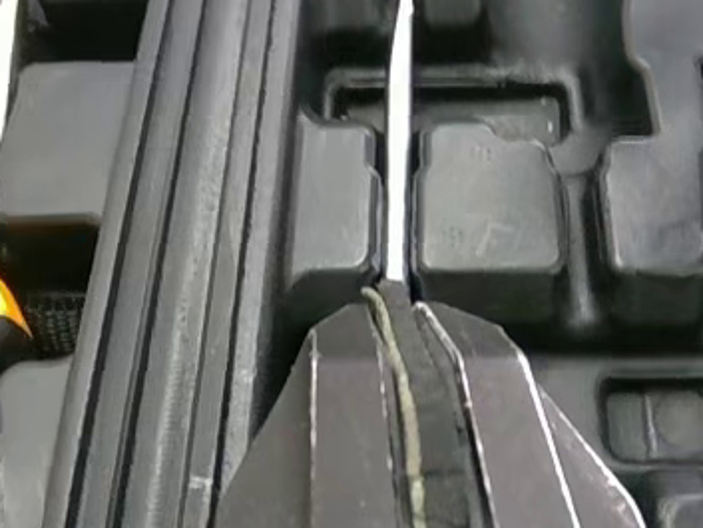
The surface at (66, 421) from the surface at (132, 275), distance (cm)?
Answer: As the crow flies, the surface at (66, 421) to the surface at (132, 275) is 2.2 cm.
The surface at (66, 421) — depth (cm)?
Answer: Measured from the camera, the surface at (66, 421) is 9.7 cm away.
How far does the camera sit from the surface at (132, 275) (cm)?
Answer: The camera's distance to the surface at (132, 275) comes out to 10.7 cm.
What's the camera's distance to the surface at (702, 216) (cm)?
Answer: From where the picture was taken, the surface at (702, 216) is about 11.2 cm away.
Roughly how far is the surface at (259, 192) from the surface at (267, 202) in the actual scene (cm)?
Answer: The segment joining the surface at (259, 192) and the surface at (267, 202) has a length of 0.2 cm.
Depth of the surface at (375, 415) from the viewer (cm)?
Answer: The camera depth at the surface at (375, 415) is 6.7 cm.
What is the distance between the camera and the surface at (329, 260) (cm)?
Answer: In this image, the depth of the surface at (329, 260) is roughly 11.2 cm.
